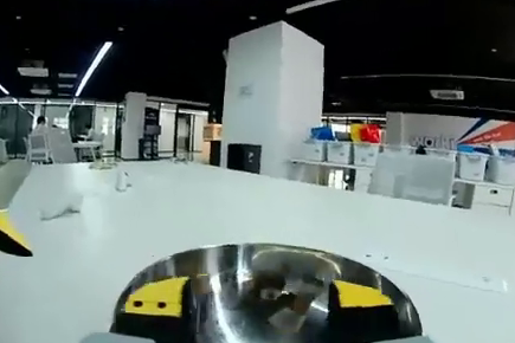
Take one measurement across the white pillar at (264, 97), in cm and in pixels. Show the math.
True span ≈ 137.9 cm
Endpoints: (225, 94), (321, 102)
Span in pixels = √((321 - 225)² + (102 - 94)²) = 96 px
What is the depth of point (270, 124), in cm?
296.4
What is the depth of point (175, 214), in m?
0.588
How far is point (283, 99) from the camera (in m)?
2.935
